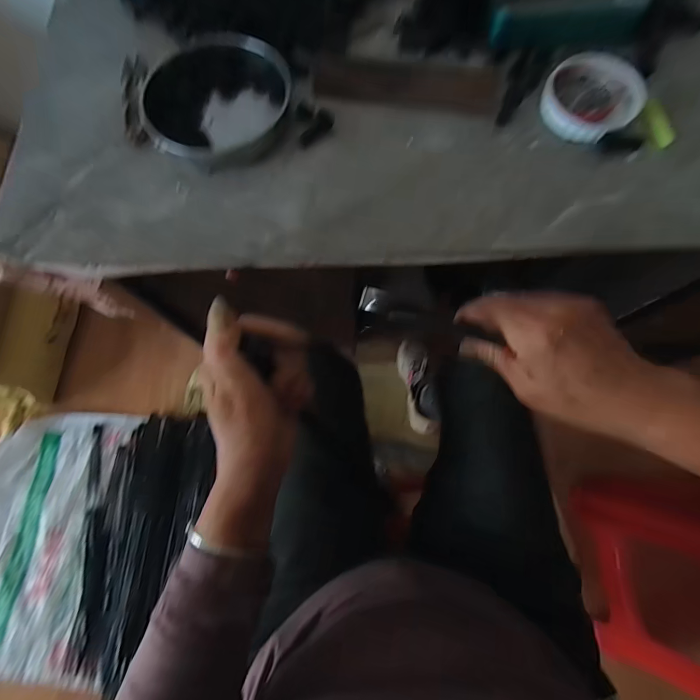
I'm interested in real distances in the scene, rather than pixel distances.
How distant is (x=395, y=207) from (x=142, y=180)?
250 mm

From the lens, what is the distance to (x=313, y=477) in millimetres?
495

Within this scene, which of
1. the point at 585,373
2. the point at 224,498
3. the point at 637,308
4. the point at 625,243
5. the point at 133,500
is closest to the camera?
the point at 585,373

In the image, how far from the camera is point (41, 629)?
0.973 metres

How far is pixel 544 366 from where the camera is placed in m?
0.236

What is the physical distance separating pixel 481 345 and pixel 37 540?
1.310 meters

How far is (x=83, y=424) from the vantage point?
1087 millimetres

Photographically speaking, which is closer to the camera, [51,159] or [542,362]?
[542,362]

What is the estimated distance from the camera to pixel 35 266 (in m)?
0.364

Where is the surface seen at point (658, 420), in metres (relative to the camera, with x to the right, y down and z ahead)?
(0.177, 0.040, 0.218)

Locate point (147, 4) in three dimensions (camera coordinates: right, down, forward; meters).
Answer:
(-0.229, -0.390, 0.429)

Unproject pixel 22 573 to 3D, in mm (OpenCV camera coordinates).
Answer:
(-873, 595, 1012)

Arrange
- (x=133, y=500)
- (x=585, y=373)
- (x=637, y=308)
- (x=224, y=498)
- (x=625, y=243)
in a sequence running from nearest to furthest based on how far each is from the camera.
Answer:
(x=585, y=373), (x=224, y=498), (x=625, y=243), (x=637, y=308), (x=133, y=500)

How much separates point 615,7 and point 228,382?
534 millimetres

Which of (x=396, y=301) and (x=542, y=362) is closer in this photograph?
(x=542, y=362)

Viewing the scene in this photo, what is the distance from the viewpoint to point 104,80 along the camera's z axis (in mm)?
399

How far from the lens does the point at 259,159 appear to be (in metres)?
0.373

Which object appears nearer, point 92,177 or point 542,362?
point 542,362

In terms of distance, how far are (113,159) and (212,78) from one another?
0.436ft

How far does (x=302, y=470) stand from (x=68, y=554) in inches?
37.51

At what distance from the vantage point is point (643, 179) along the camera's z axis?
0.368 m

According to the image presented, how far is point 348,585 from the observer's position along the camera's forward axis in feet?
1.205

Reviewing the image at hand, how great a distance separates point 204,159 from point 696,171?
471 millimetres
